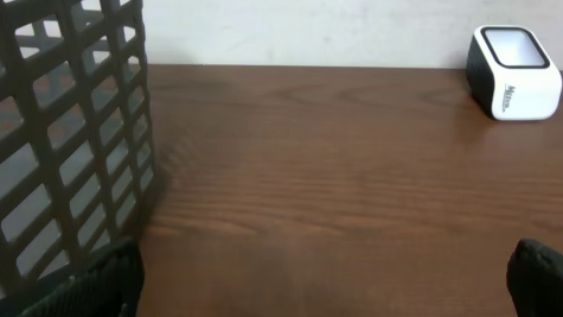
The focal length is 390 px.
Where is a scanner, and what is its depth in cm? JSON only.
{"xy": [514, 74], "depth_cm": 45.3}
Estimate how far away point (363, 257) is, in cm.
30.4
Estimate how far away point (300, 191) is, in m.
0.367
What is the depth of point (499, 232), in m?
0.330
